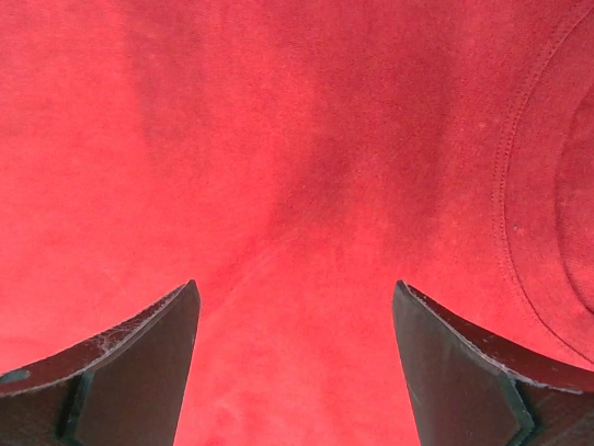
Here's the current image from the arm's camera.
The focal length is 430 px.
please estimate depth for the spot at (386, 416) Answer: It's roughly 23.0 centimetres from the lens.
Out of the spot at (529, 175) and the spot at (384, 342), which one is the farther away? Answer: The spot at (384, 342) is further.
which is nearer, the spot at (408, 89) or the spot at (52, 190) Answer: The spot at (408, 89) is nearer.
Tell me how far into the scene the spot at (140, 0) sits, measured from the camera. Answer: Somewhere near 17.3 centimetres.
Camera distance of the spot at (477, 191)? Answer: I'd say 18.2 centimetres.
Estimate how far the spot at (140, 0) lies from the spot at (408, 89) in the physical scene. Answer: I'd say 11.3 centimetres.
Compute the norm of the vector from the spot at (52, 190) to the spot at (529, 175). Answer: approx 21.8 centimetres
